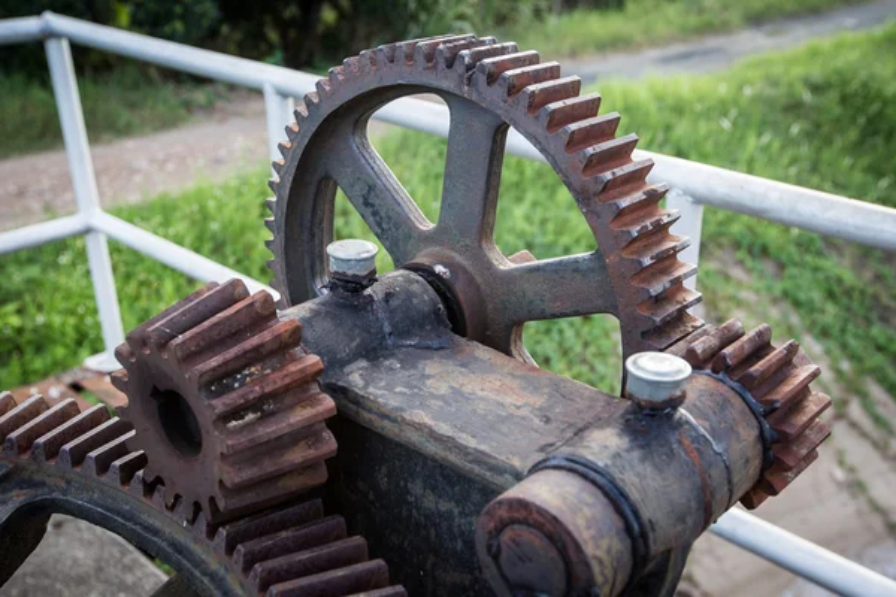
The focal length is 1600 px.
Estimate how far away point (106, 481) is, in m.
2.346
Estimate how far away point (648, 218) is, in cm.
228.2
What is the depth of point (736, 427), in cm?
213.0
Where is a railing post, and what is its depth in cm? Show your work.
Pixel: (85, 196)
Edge pixels: (56, 38), (115, 366)
Size in the image = √((115 − 56)² + (366 − 38)²) = 333 px
True size ≈ 85.3 cm
Distance from the camera = focal length × true size / size in the image = 1600 × 85.3 / 333 = 409.8 cm
